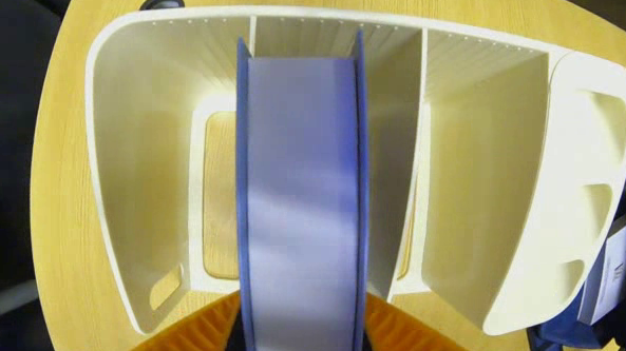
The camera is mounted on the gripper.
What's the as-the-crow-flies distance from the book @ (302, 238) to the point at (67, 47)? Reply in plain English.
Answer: ~15.3 inches
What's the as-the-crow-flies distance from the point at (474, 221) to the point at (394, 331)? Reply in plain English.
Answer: ~6.0 inches
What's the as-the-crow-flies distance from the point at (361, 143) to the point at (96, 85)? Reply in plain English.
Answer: ~5.4 inches
